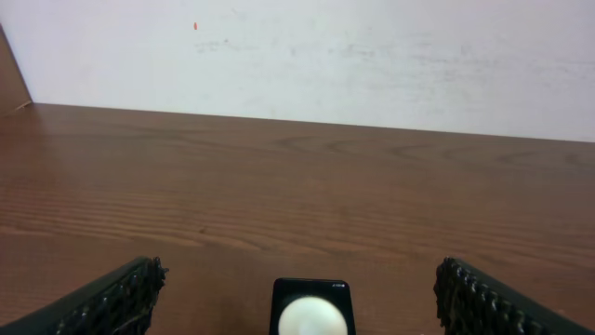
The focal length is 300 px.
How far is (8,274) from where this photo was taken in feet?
0.896

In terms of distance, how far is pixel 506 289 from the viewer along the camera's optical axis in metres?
0.071

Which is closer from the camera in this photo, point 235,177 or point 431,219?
point 431,219

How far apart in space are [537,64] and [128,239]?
0.721 metres

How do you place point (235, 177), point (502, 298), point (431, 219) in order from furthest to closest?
point (235, 177), point (431, 219), point (502, 298)

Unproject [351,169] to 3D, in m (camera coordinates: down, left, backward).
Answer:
(0.003, -0.079, -0.463)

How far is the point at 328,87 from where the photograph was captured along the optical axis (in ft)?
1.877

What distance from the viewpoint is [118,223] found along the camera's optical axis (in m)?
0.334

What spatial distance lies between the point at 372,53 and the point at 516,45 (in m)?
0.261

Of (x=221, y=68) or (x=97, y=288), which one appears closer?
(x=97, y=288)

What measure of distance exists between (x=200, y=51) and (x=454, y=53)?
0.458 metres

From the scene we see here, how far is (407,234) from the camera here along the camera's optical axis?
0.351 meters

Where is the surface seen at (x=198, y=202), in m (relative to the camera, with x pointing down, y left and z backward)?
(0.043, 0.126, -0.376)

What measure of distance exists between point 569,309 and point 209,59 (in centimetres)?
59.0

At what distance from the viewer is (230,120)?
23.03 inches

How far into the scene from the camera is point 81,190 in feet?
1.245

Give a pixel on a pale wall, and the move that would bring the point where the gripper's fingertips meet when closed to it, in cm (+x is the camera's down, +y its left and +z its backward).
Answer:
(297, 46), offset (-24.8, 0.3, -43.9)

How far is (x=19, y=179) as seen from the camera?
0.389 meters
